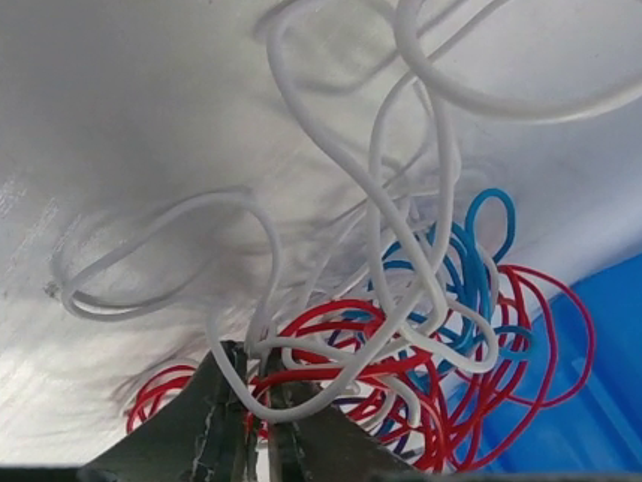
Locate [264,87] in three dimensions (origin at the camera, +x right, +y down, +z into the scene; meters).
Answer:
(-0.010, -0.025, 0.104)

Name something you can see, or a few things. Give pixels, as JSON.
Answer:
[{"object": "cables", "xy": [398, 345]}]

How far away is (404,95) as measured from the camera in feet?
0.41

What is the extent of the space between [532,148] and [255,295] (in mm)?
83

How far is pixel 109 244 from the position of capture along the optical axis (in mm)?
121

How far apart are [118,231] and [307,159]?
0.04 meters

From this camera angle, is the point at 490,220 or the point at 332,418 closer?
the point at 332,418

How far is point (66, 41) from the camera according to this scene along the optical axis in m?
0.08

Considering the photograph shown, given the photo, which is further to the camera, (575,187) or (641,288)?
(641,288)

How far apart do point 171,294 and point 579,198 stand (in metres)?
0.15

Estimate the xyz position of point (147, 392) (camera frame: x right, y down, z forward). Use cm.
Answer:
(-5.3, 4.6, 18.7)

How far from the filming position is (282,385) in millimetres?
109

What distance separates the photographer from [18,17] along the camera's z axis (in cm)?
7.4

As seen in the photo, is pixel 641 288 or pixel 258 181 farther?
pixel 641 288

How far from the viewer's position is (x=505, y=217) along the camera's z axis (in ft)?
0.67

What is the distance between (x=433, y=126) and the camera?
0.458ft

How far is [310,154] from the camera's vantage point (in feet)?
0.42

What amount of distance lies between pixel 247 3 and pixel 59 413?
0.14 m
